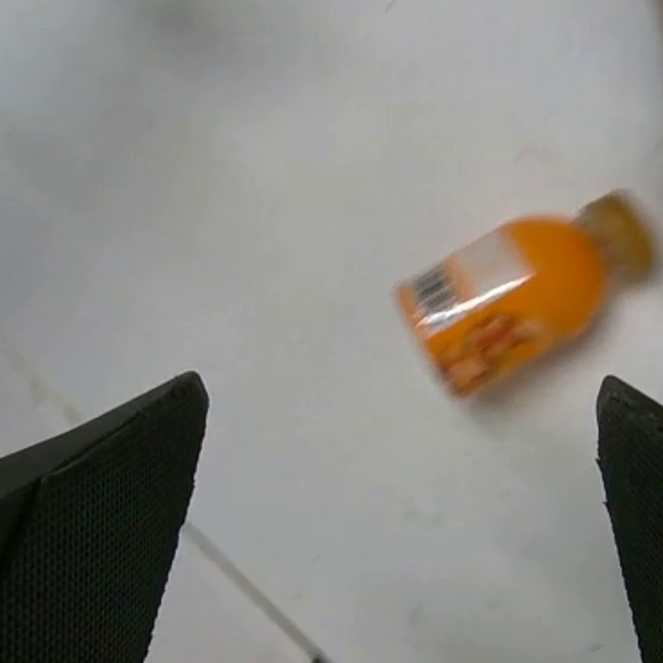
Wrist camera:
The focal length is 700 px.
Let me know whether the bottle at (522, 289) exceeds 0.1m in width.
No
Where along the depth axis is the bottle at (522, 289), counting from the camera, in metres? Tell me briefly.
The depth is 0.31m.
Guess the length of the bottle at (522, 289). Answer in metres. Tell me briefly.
Probably 0.12m.
